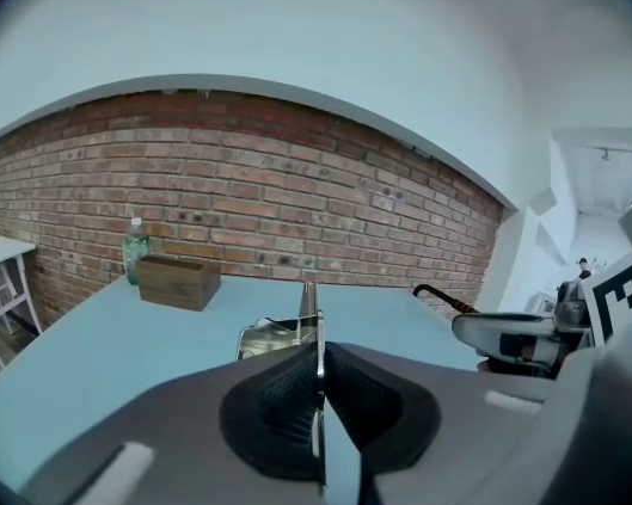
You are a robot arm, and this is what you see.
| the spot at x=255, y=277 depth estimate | 67.5 cm |
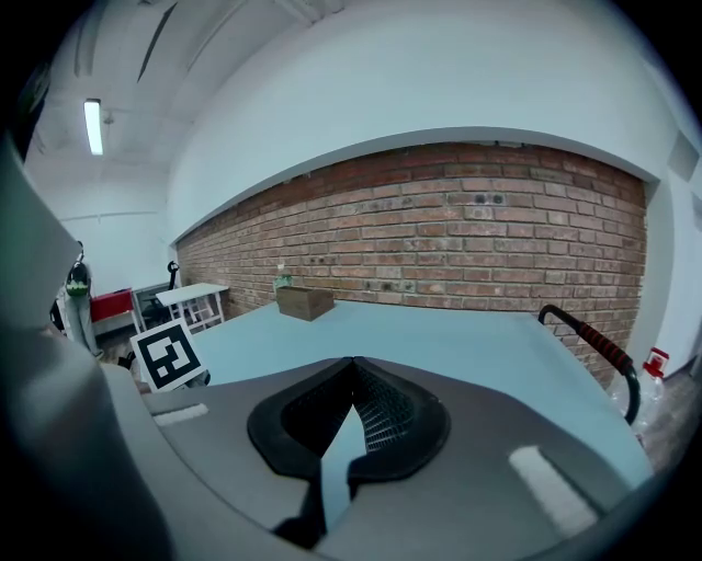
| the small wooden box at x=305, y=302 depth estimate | 59.0 cm |
